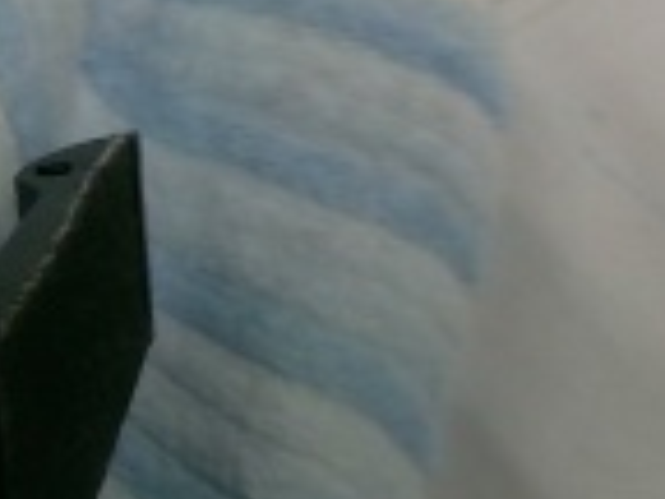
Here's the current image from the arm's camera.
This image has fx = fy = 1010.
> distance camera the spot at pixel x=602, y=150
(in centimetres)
14.0cm
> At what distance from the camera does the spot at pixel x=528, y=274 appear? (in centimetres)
13.4cm
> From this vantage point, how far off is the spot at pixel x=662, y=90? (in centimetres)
14.3cm
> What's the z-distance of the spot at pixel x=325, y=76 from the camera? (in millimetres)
128mm
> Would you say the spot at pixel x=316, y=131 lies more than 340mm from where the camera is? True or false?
false
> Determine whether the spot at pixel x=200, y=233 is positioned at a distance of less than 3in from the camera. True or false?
false
